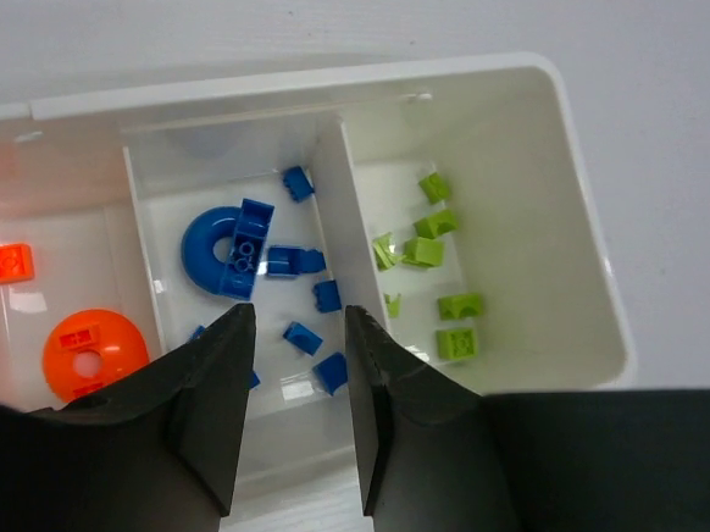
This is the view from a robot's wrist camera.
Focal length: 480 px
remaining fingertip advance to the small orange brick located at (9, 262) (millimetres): 56
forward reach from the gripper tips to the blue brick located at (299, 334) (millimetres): 40
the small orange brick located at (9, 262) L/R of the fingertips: left
